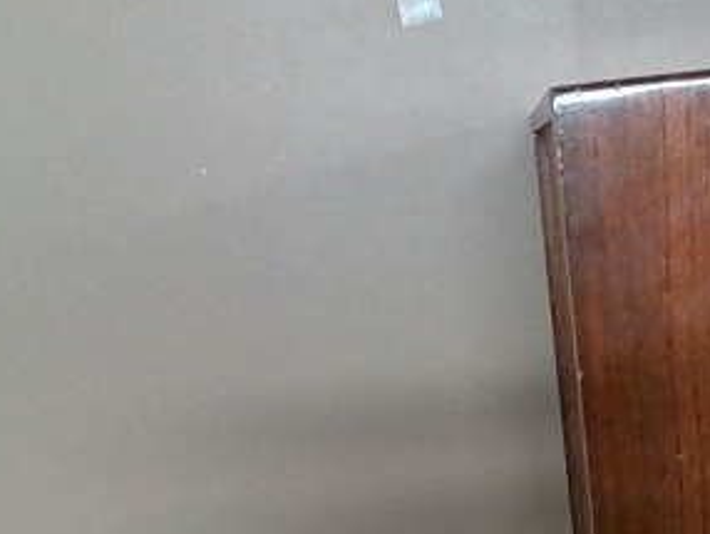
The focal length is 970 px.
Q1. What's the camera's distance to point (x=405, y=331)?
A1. ~59.1 cm

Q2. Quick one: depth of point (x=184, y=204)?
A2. ~60.1 cm

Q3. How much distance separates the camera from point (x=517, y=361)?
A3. ~58.4 cm

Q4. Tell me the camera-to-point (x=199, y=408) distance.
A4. ~61.4 cm

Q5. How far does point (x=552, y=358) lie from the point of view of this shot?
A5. ~58.1 cm

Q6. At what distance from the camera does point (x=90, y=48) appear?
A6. ~59.8 cm

